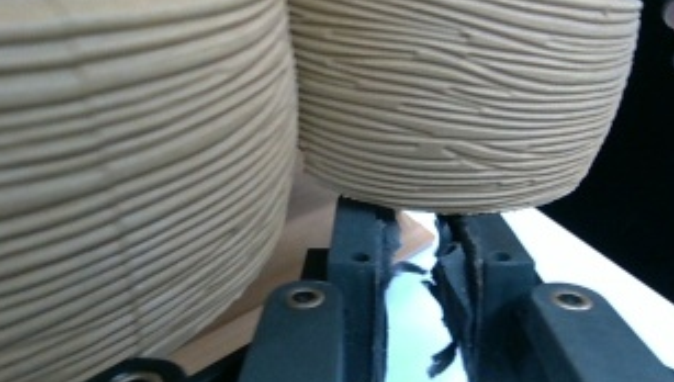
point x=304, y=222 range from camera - 37 centimetres
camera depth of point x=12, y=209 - 5 centimetres
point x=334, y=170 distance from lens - 9 centimetres
